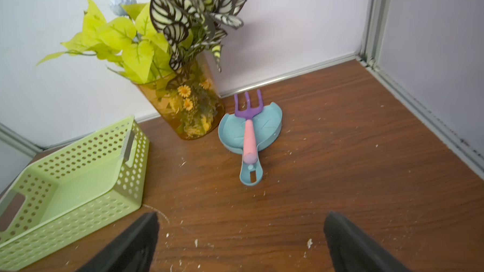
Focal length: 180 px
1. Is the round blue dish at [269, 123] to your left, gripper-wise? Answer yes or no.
No.
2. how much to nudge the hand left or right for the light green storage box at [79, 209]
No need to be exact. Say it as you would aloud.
Twenty-seven centimetres to the left.
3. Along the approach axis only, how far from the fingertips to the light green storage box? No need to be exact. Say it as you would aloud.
Fifteen centimetres.
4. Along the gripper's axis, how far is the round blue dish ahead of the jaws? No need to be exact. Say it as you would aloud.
Twenty-nine centimetres.
